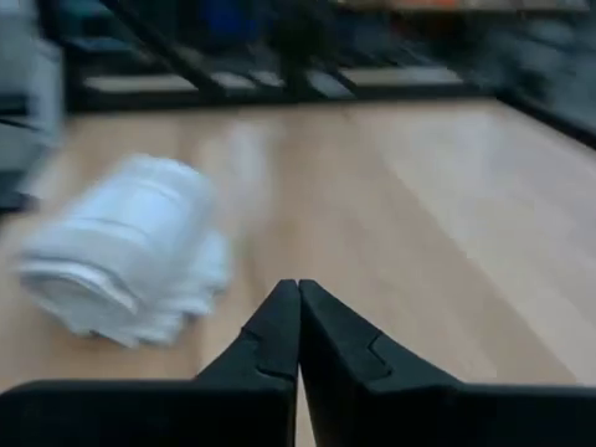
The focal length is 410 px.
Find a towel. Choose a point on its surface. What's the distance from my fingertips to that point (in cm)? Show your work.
Where the fingertips would meet: pixel (299, 294), depth ≈ 10.9 cm
Towel: pixel (124, 272), depth ≈ 24.5 cm
Forward = object depth − fingertip depth = 24.5 − 10.9 = 13.6 cm
Right of the fingertips ≈ -9.3 cm
Down from the fingertips ≈ 1.0 cm
Total distance = √(forward² + right² + down²) = √(13.6² + (-9.3)² + 1.0²) = 16.5 cm
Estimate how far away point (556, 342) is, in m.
0.276
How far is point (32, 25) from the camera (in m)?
0.525
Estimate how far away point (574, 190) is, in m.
0.445
